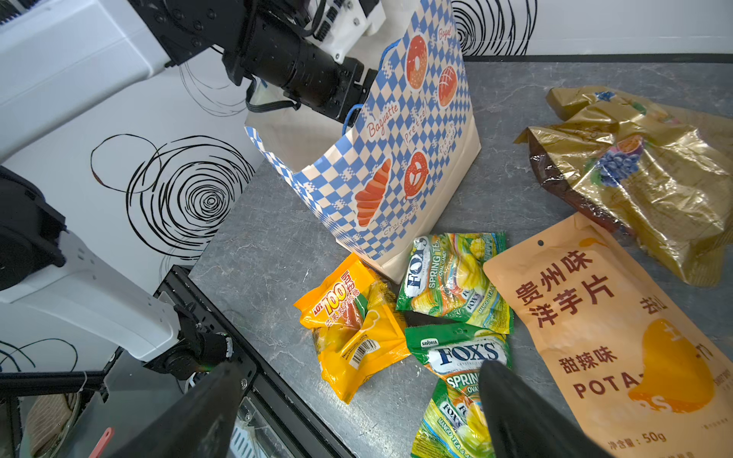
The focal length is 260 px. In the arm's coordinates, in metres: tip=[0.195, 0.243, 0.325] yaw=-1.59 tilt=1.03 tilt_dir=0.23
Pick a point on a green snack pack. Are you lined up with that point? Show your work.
Green snack pack: pixel (446, 288)
Where the gripper would land if lowered straight down: (441, 377)
Gap right in the image: about 0.023 m
Gap up in the image: about 0.098 m
Image right, in the arm's axes = (cos(yaw), sin(yaw)) = (cos(-1.59), sin(-1.59)) = (-0.019, -1.000)
Image up, in the arm's axes = (-sin(yaw), cos(yaw)) = (1.000, -0.019)
Move = gap right * image right + gap up * image up = 0.023 * (-0.019, -1.000) + 0.098 * (1.000, -0.019) = (0.098, -0.025) m
New position = tip + move = (0.195, 0.243) + (0.098, -0.025) = (0.293, 0.218) m
Length of the move = sqrt(0.098^2 + (-0.025)^2) = 0.101 m
Lined up (within 0.02 m)? 0.101 >= 0.02, so no
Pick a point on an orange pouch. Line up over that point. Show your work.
Orange pouch: pixel (352, 318)
Where the gripper would land if lowered straight down: (441, 377)
Gap right in the image: about -0.110 m
Gap up in the image: about 0.071 m
Image right, in the arm's axes = (cos(yaw), sin(yaw)) = (cos(-1.59), sin(-1.59)) = (-0.019, -1.000)
Image up, in the arm's axes = (-sin(yaw), cos(yaw)) = (1.000, -0.019)
Move = gap right * image right + gap up * image up = -0.110 * (-0.019, -1.000) + 0.071 * (1.000, -0.019) = (0.073, 0.109) m
New position = tip + move = (0.195, 0.243) + (0.073, 0.109) = (0.268, 0.352) m
Length of the move = sqrt(0.073^2 + 0.109^2) = 0.131 m
Lined up to begin with (within 0.02 m)? 0.131 >= 0.02, so no
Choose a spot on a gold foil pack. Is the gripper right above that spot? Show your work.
Gold foil pack: pixel (627, 161)
Where the gripper would land if lowered straight down: (441, 377)
Gap right in the image: about 0.256 m
Gap up in the image: about 0.212 m
Image right, in the arm's axes = (cos(yaw), sin(yaw)) = (cos(-1.59), sin(-1.59)) = (-0.019, -1.000)
Image up, in the arm's axes = (-sin(yaw), cos(yaw)) = (1.000, -0.019)
Move = gap right * image right + gap up * image up = 0.256 * (-0.019, -1.000) + 0.212 * (1.000, -0.019) = (0.207, -0.260) m
New position = tip + move = (0.195, 0.243) + (0.207, -0.260) = (0.402, -0.017) m
Length of the move = sqrt(0.207^2 + (-0.260)^2) = 0.332 m
Lined up (within 0.02 m)? 0.332 >= 0.02, so no
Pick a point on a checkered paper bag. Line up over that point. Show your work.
Checkered paper bag: pixel (378, 186)
Where the gripper would land if lowered straight down: (441, 377)
Gap right in the image: about -0.018 m
Gap up in the image: about 0.161 m
Image right, in the arm's axes = (cos(yaw), sin(yaw)) = (cos(-1.59), sin(-1.59)) = (-0.019, -1.000)
Image up, in the arm's axes = (-sin(yaw), cos(yaw)) = (1.000, -0.019)
Move = gap right * image right + gap up * image up = -0.018 * (-0.019, -1.000) + 0.161 * (1.000, -0.019) = (0.161, 0.015) m
New position = tip + move = (0.195, 0.243) + (0.161, 0.015) = (0.356, 0.258) m
Length of the move = sqrt(0.161^2 + 0.015^2) = 0.162 m
Lined up to begin with (within 0.02 m)? 0.162 >= 0.02, so no
